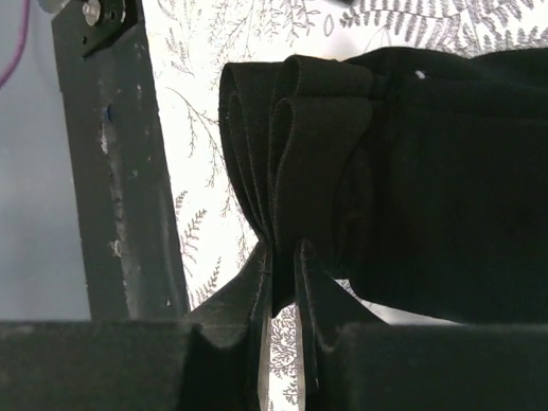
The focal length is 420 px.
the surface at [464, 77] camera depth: 14.3 cm
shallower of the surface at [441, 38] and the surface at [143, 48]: the surface at [441, 38]
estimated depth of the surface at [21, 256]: 41.4 cm
